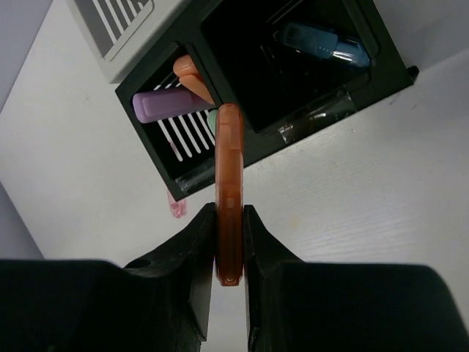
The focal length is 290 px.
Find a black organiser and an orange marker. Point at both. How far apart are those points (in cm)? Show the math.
Black organiser: pixel (290, 92), depth ~ 25.9 cm
Orange marker: pixel (229, 139), depth ~ 13.1 cm
Gap across the image ~ 7.7 cm
Depth gap = 25.9 - 13.1 = 12.8 cm
Distance = sqrt(gap across the image**2 + depth gap**2) = sqrt(7.7**2 + 12.8**2) = 14.9 cm
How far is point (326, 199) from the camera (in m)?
0.308
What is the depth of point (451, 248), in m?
0.261
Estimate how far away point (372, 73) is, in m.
0.135
